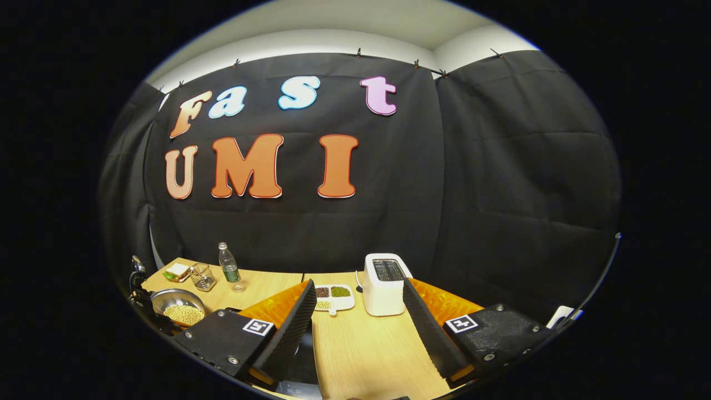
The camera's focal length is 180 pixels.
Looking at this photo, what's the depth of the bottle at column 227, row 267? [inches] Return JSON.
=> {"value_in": 18.8}
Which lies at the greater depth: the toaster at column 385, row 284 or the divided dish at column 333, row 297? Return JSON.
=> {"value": "divided dish"}
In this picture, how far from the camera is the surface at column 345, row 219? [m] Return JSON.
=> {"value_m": 0.839}
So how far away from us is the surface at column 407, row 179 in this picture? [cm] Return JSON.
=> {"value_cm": 88.4}
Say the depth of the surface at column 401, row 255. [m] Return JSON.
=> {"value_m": 0.920}
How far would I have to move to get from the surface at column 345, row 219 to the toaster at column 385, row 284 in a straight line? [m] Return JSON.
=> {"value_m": 0.471}
